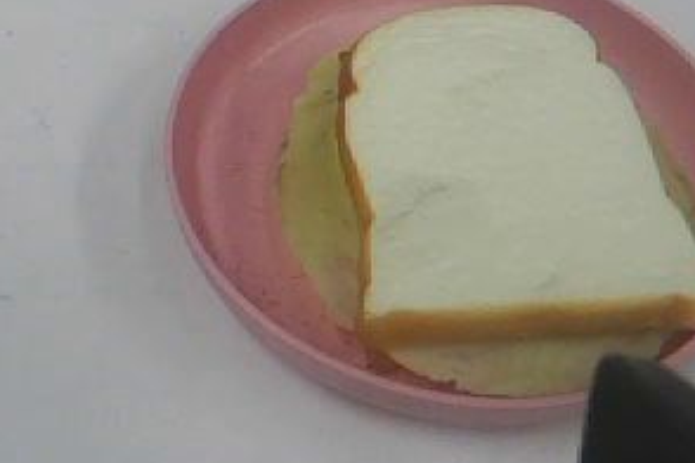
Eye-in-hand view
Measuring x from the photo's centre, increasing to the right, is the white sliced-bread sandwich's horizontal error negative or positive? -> positive
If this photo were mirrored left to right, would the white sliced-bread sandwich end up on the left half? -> yes
